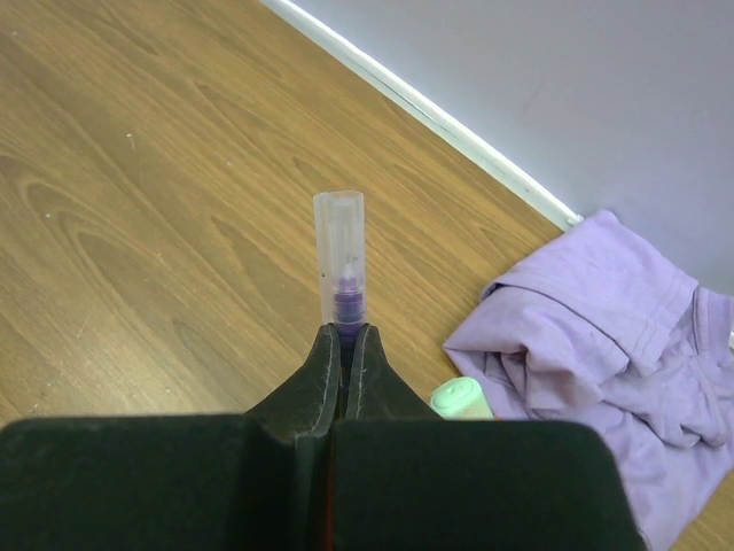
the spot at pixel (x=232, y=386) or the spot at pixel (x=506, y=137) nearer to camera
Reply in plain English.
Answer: Should be the spot at pixel (x=232, y=386).
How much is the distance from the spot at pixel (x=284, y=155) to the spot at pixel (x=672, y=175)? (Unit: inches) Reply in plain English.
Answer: ~13.1 in
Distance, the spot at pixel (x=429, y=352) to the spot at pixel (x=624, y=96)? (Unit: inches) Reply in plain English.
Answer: 10.5 in or so.
